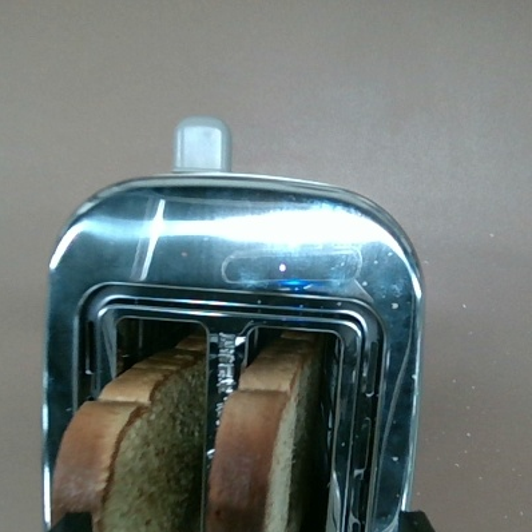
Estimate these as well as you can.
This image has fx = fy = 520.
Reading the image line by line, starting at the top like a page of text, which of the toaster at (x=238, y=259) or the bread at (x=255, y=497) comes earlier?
the toaster

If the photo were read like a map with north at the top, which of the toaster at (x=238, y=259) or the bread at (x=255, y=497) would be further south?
the bread

